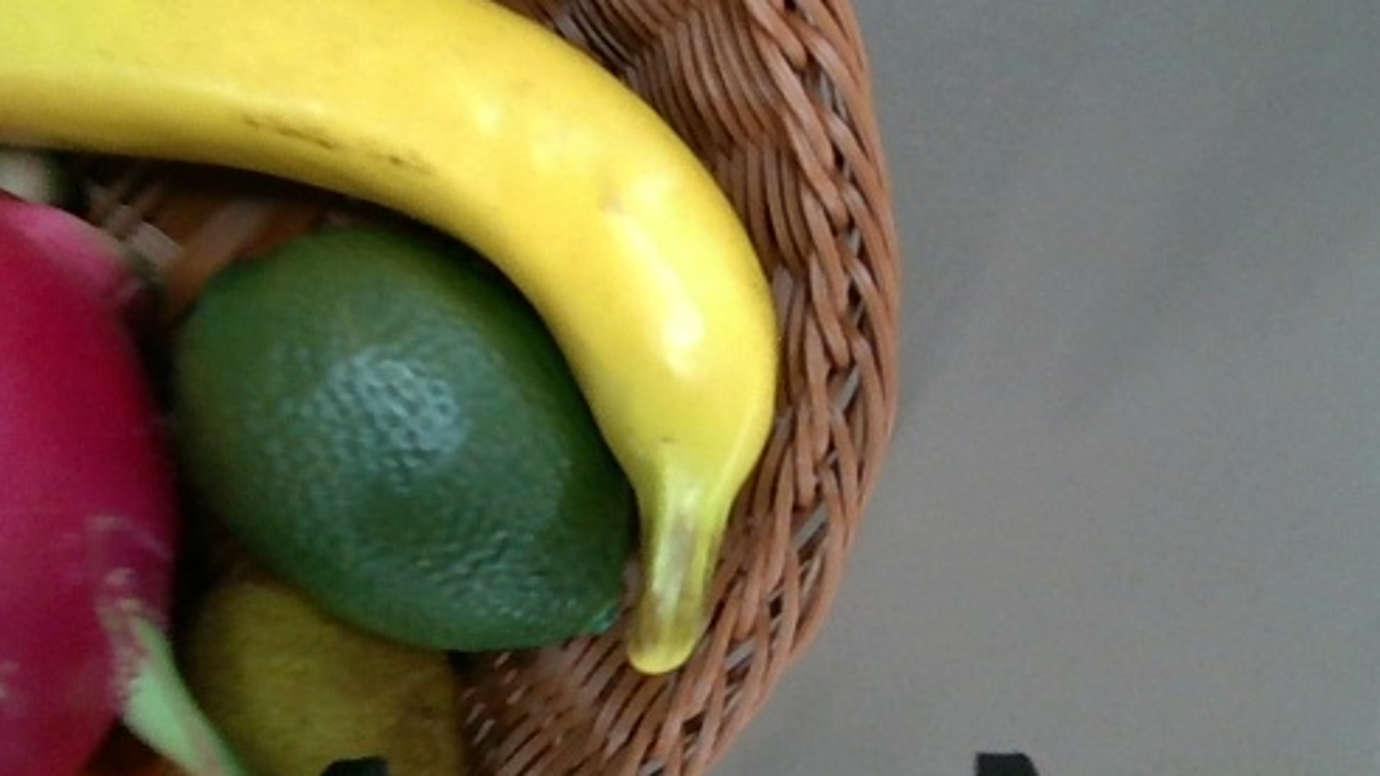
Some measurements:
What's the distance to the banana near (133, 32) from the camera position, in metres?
~0.154m
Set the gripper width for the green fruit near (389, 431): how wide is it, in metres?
~0.055m
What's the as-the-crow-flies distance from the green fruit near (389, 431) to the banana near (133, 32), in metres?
~0.067m
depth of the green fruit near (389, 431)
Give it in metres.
~0.158m
